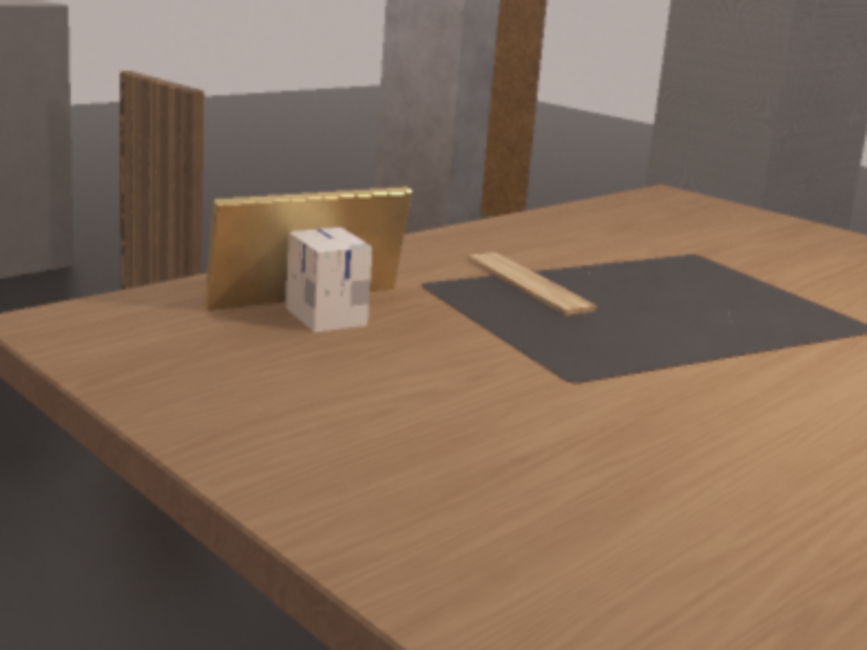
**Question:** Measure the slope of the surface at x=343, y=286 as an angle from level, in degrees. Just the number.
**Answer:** 90

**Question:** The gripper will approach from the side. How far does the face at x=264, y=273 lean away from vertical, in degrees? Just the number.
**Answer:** 11

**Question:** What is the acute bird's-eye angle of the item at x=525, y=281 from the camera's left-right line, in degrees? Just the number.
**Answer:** 60

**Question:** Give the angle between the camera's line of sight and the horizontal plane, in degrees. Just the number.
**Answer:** 21

